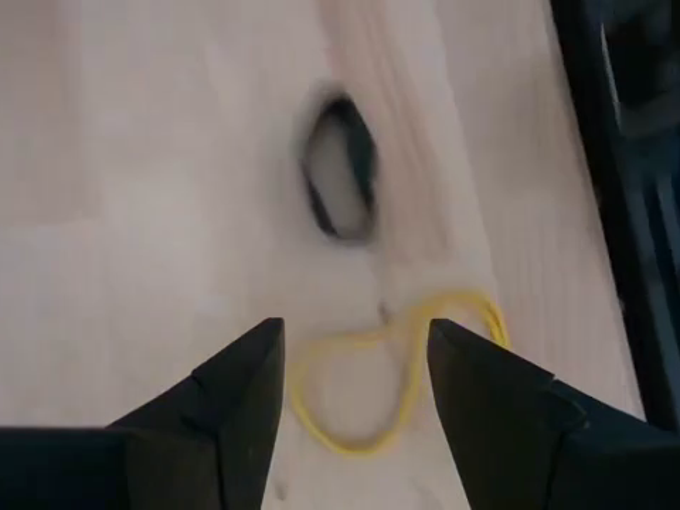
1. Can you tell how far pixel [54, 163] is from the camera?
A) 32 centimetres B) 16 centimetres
B)
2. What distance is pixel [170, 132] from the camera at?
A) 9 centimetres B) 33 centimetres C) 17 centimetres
C)
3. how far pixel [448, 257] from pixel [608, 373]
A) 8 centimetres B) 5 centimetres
A)
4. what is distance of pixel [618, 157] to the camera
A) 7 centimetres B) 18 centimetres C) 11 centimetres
B)
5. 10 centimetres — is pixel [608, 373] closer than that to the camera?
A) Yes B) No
B)
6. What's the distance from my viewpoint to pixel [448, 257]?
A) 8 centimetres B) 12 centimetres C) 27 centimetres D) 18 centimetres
D)
